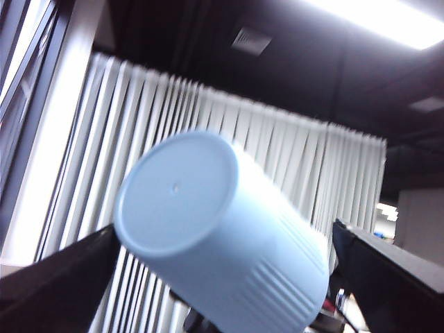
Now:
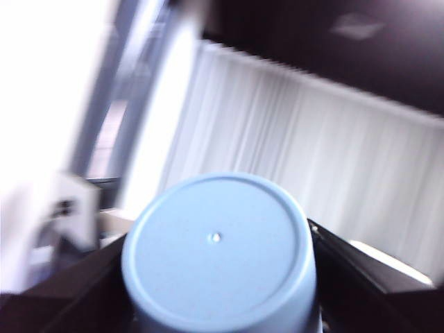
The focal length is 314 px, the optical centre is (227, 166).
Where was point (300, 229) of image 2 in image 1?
moved
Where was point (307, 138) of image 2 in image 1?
hidden
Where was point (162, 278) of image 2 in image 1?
moved
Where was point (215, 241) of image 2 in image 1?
moved
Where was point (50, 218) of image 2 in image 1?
out of view
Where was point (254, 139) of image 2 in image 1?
hidden
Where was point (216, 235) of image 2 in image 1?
moved
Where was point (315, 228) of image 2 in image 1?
on the gripper
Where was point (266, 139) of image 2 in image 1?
hidden
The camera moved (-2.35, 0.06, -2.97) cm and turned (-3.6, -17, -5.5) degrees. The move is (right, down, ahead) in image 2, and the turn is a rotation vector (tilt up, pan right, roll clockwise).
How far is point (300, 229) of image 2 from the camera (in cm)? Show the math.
In image 1: it moved, so can't triangulate
Depth by eye ≈ 9.4 cm
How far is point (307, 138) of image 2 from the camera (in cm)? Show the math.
In image 1: hidden, so can't triangulate
Depth by eye ≈ 310.3 cm
